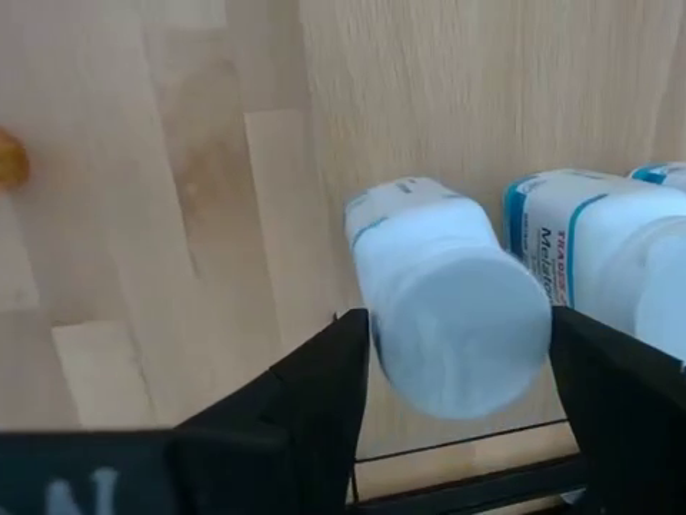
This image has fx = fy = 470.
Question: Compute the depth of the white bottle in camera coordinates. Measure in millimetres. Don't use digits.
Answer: ninety-seven millimetres

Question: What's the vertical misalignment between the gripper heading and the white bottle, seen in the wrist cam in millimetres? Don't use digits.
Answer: twelve millimetres up

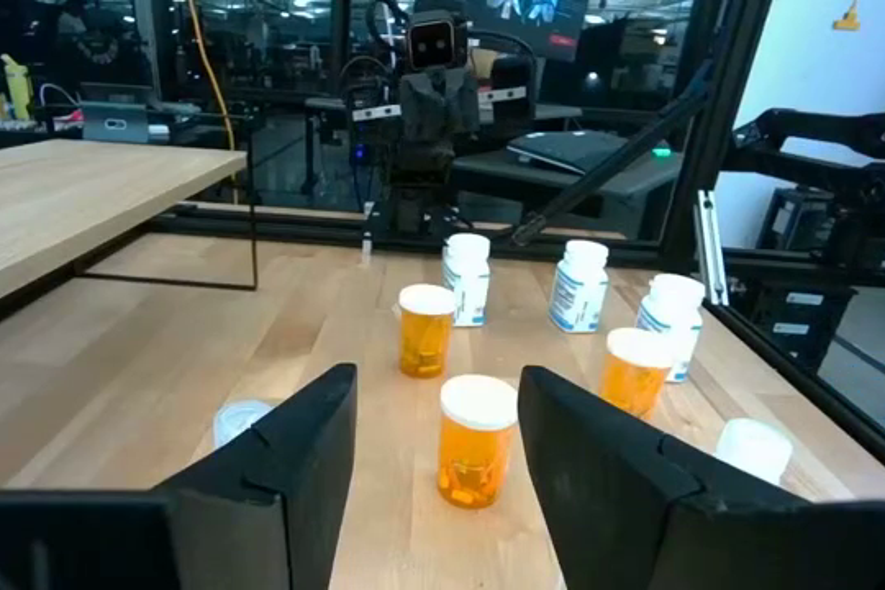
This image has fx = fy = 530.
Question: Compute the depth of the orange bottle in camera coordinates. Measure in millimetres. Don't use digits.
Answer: two hundred ninety millimetres

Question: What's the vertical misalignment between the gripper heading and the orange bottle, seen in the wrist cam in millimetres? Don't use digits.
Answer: one hundred fifteen millimetres down

